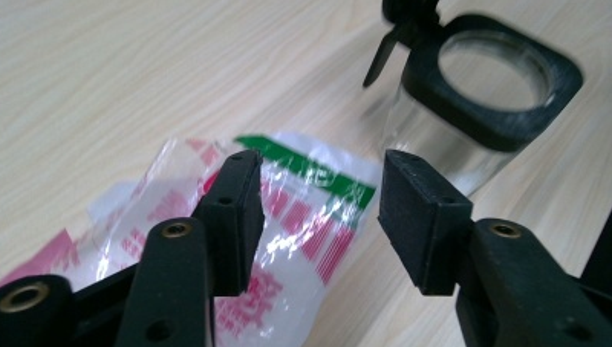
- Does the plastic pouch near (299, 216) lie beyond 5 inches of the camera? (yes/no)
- Yes.
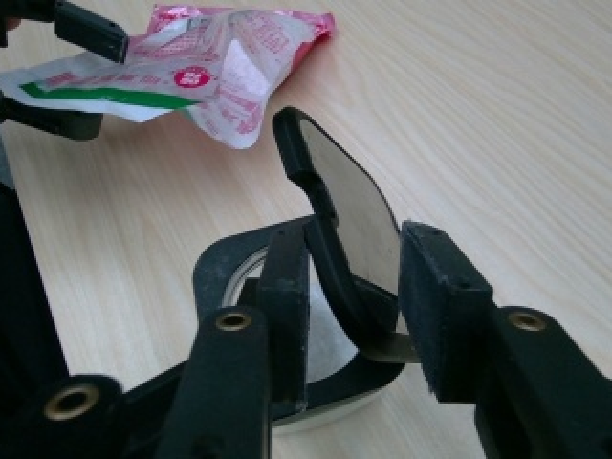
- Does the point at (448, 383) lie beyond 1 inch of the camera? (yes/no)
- Yes.
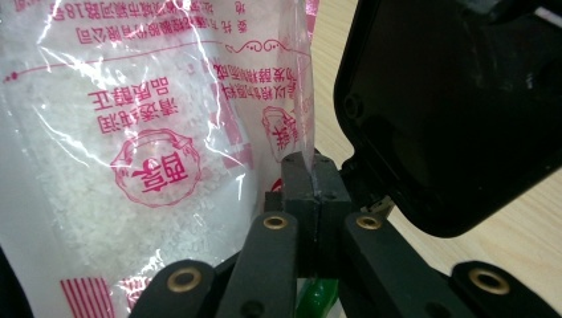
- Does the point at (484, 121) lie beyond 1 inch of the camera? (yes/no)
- Yes.
